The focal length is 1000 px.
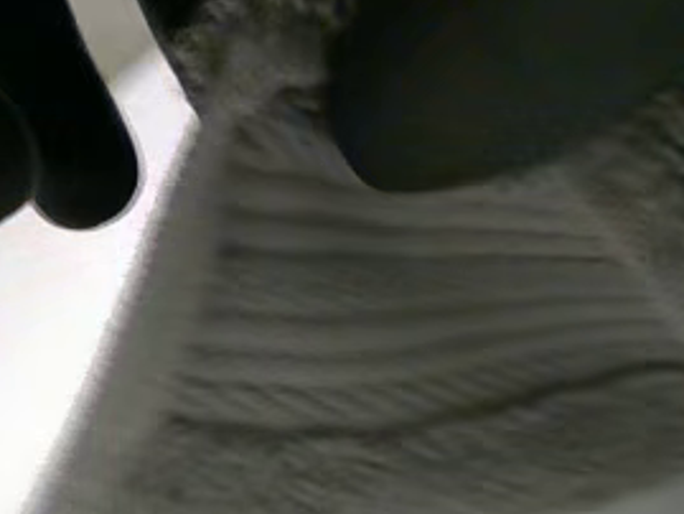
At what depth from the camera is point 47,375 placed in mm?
411

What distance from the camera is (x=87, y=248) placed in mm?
487

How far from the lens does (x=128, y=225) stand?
485mm

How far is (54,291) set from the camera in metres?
0.47
